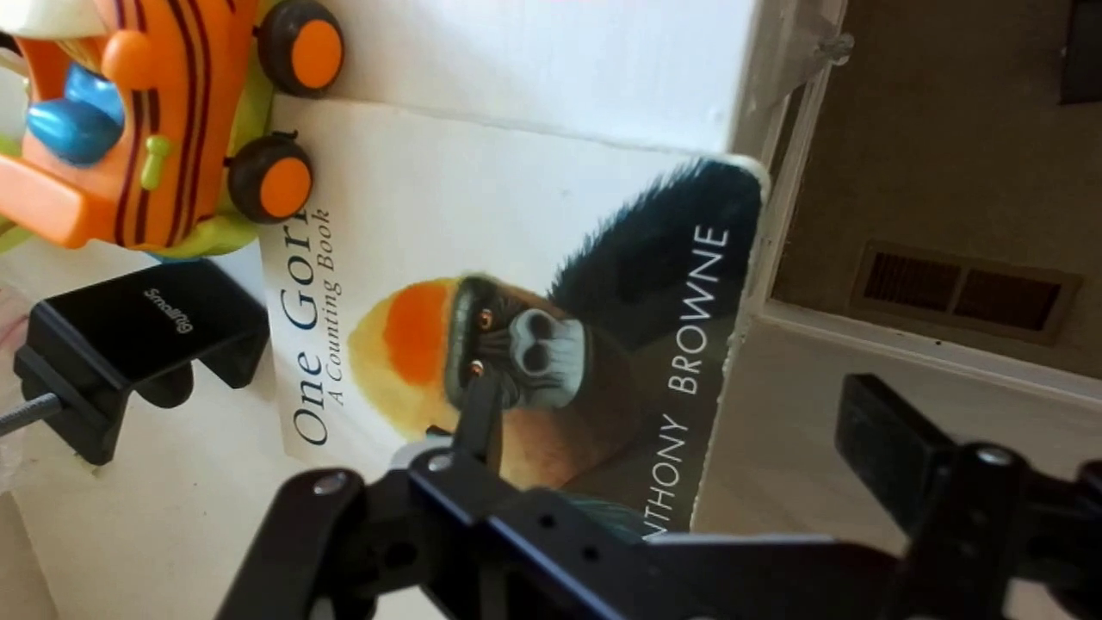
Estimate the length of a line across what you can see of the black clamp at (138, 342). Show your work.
True span ≈ 5.9 cm
Opposite edges: (104, 282), (174, 406)
Span in pixels = √((174 − 104)² + (406 − 282)²) = 142 px
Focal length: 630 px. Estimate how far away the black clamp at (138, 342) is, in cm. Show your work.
Distance = focal length × true span / span in pixels = 630 × 5.9 / 142 = 26.2 cm
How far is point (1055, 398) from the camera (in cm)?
113.6
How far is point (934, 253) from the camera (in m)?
1.157
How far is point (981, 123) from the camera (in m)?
1.049
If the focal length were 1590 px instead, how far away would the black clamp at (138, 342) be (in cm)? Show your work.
Distance = focal length × true span / span in pixels = 1590 × 5.9 / 142 = 66.1 cm
